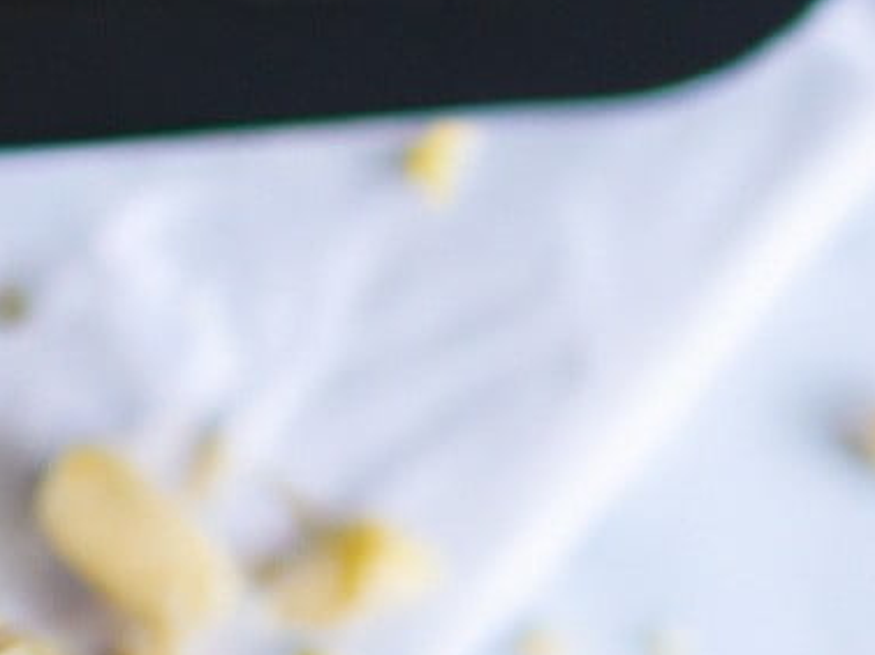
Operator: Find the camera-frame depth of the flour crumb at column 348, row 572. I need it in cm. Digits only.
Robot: 43.8
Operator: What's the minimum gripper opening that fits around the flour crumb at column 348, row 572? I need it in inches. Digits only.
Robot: 0.4
